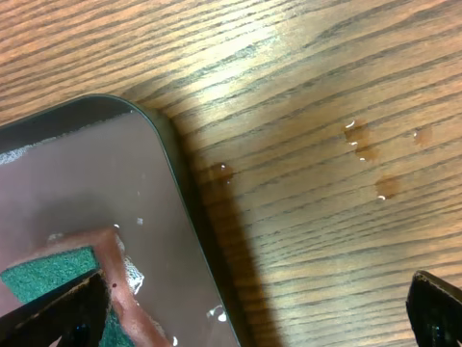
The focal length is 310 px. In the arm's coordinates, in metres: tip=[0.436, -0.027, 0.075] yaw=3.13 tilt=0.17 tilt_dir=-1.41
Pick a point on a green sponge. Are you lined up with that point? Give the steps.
Green sponge: pixel (40, 275)
Going straight down, the gripper lands at: (262, 199)
Gap right in the image ≈ -0.126 m
Gap up in the image ≈ -0.043 m
Image right, in the arm's axes = (cos(yaw), sin(yaw)) = (cos(3.13), sin(3.13)) = (-1.000, 0.012)
Image up, in the arm's axes = (-sin(yaw), cos(yaw)) = (-0.012, -1.000)
Move = gap right · image right + gap up · image up = -0.126 · (-1.000, 0.012) + (-0.043) · (-0.012, -1.000) = (0.127, 0.041) m
Goal = tip + move = (0.436, -0.027) + (0.127, 0.041) = (0.563, 0.014) m
Length of the move = √(0.127² + 0.041²) = 0.133 m
Lined up (within 0.02 m)? 0.133 ≥ 0.02, so no
